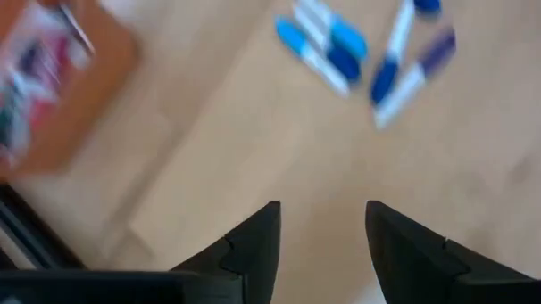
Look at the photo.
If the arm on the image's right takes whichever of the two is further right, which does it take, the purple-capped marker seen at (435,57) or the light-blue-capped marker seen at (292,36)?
the purple-capped marker

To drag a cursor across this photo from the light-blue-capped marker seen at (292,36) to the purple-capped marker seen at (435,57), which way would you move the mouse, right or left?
right

